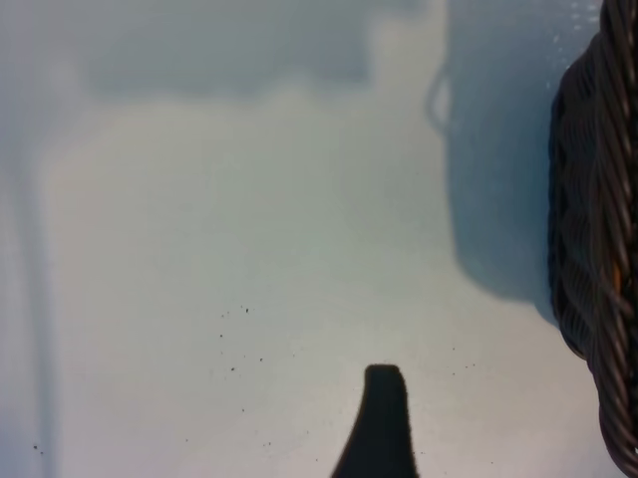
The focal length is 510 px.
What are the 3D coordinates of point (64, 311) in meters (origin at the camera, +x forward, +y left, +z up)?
(0.280, 0.141, -0.046)

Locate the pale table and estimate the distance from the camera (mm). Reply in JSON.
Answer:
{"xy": [249, 279], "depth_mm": 281}

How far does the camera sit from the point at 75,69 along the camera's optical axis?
0.263 m

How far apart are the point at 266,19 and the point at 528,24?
0.137 m

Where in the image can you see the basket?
(598,249)

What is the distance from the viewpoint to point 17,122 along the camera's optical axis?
26.6 centimetres

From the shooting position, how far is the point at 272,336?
28.5 cm

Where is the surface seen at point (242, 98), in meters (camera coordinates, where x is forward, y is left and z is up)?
(0.268, 0.043, 0.066)

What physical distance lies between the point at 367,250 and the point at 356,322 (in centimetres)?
4.1

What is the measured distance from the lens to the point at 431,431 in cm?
29.6

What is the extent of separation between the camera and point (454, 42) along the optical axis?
27.1cm

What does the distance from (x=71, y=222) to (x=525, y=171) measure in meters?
0.245

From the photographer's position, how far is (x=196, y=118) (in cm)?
26.8

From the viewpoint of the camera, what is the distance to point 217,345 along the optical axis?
0.283m

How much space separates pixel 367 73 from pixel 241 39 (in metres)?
0.067

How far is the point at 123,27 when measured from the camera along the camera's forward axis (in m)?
0.260
